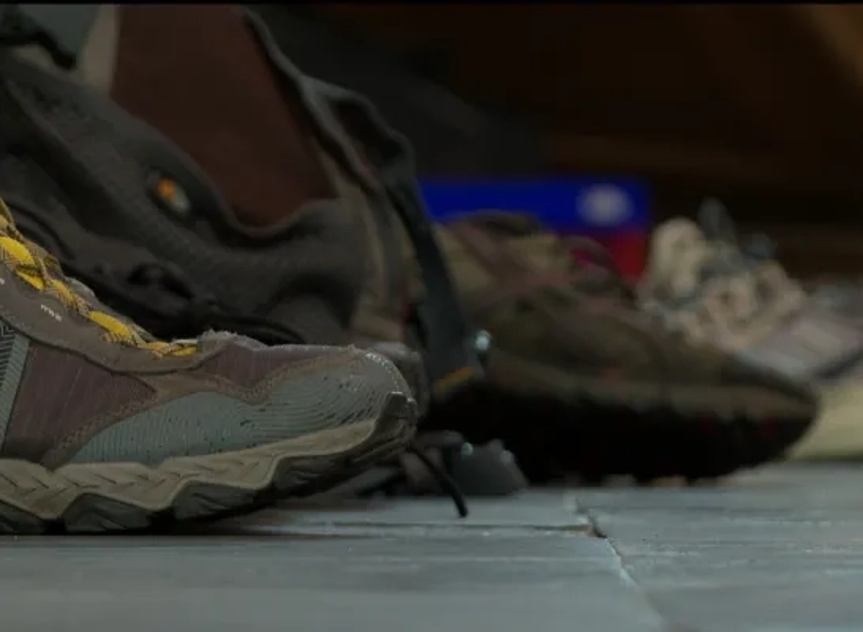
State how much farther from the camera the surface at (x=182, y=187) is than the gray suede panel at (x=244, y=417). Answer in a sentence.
The camera's distance to the surface at (x=182, y=187) is greater than its distance to the gray suede panel at (x=244, y=417) by 179mm.
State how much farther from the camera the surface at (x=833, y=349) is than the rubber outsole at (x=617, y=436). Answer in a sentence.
The camera's distance to the surface at (x=833, y=349) is greater than its distance to the rubber outsole at (x=617, y=436) by 356mm.
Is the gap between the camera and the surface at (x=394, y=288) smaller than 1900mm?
yes
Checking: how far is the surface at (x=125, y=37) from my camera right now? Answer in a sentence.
From the viewpoint of this photo, the surface at (x=125, y=37) is 1056mm away.
